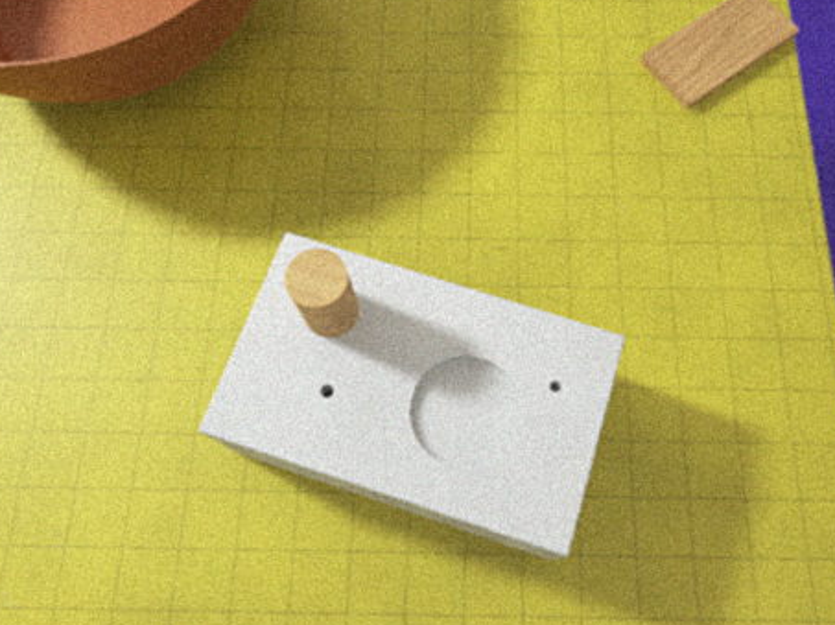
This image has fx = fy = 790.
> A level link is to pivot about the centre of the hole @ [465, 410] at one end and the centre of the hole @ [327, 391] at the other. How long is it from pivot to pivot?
4.8 cm
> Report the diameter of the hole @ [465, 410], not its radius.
3.8 cm
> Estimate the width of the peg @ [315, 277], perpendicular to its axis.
2.0 cm
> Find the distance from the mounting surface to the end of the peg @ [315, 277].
3.4 cm
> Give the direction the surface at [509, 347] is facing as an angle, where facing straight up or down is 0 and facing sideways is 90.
0°
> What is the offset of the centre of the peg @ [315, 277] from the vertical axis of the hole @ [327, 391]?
2.9 cm
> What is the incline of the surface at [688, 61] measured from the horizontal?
0°
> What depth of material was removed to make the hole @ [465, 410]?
0.3 cm
